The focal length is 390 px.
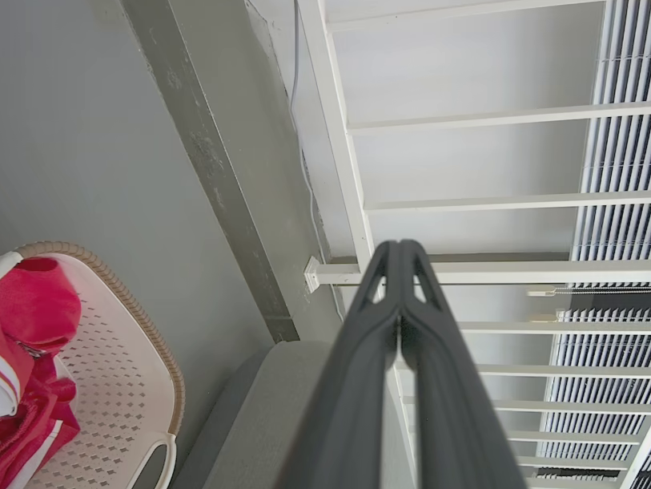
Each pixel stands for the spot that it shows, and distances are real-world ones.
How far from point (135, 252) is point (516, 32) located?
0.87 meters

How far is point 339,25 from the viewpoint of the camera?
674 mm

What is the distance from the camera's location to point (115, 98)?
596mm

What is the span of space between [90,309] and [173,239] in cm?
26.6

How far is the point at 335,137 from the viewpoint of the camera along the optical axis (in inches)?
30.98

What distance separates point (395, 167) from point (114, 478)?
887 mm

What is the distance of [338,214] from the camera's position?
1.17 m

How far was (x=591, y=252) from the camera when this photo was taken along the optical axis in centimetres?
89.6

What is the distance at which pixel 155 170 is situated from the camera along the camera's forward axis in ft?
2.19

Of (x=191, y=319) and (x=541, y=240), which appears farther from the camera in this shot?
(x=541, y=240)

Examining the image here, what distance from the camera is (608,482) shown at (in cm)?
124.6

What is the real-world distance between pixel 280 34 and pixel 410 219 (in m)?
0.59

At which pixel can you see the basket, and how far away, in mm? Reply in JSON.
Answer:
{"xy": [113, 340], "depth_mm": 485}

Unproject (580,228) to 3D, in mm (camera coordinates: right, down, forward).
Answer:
(620, -38, 868)

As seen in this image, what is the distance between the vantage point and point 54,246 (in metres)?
0.36

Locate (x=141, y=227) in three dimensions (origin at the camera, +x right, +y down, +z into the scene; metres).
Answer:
(-0.280, -0.028, 0.641)

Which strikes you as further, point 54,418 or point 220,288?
point 220,288

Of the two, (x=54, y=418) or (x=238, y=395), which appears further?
(x=238, y=395)
